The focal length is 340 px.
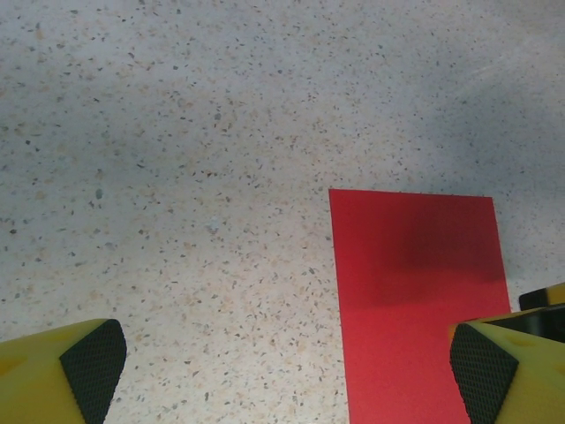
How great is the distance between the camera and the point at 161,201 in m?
0.196

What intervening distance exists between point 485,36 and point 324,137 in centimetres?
26.9

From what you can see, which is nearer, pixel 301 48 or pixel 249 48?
pixel 249 48

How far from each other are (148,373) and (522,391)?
168mm

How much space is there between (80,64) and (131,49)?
30mm

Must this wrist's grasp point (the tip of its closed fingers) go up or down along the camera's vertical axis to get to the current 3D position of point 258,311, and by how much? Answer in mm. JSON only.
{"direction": "down", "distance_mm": 27}

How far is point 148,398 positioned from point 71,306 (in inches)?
2.42

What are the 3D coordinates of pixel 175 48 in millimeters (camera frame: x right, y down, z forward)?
(-68, -103, 216)

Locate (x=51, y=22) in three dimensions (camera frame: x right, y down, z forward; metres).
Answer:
(-0.127, -0.104, 0.187)

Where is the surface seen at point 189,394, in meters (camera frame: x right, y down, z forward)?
(-0.050, 0.099, 0.184)

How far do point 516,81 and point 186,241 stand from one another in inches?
16.19

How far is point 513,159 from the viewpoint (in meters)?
0.358

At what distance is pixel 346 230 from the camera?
0.248 m

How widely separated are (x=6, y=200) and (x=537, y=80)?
527mm

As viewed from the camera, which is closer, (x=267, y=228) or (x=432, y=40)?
(x=267, y=228)

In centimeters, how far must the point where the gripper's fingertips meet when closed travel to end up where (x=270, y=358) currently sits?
12.7

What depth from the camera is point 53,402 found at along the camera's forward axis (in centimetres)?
6.7

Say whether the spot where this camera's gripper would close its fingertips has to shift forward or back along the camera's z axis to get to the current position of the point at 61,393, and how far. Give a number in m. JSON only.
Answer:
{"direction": "back", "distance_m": 0.024}

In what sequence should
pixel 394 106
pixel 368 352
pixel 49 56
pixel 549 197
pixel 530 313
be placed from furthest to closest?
pixel 549 197 > pixel 394 106 > pixel 368 352 > pixel 49 56 > pixel 530 313

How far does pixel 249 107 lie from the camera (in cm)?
23.2

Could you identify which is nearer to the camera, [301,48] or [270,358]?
[270,358]

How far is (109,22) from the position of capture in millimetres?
200

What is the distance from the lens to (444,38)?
0.343 meters

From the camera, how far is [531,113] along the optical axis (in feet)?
1.283

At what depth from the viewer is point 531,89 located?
0.400m

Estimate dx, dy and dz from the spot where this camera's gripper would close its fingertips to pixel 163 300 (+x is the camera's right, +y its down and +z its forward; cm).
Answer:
(-6.6, 1.5, 9.4)

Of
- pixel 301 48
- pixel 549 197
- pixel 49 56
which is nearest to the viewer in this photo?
pixel 49 56
